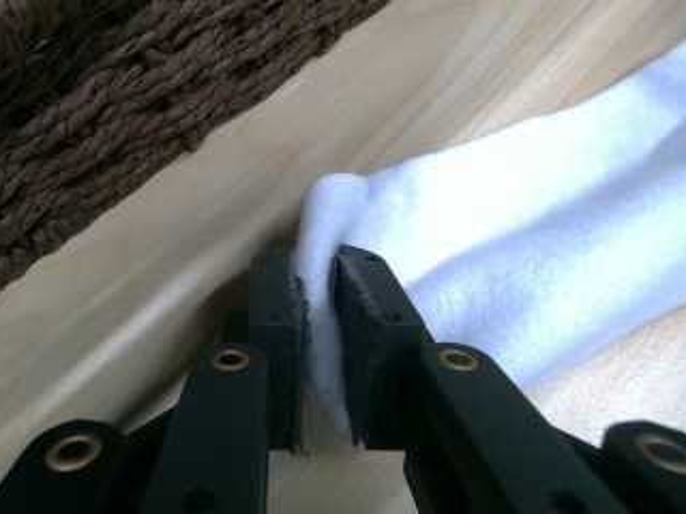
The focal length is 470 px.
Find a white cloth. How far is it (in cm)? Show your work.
Pixel: (547, 230)
Endpoints: (492, 135), (590, 352)
Apparent span = √((590 − 492)² + (352 − 135)²) = 238 px
True span ≈ 5.4 cm
Depth = focal length × true span / apparent span = 470 × 5.4 / 238 = 10.7 cm
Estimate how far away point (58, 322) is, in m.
0.119
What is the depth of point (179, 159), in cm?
13.4
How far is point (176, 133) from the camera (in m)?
0.123
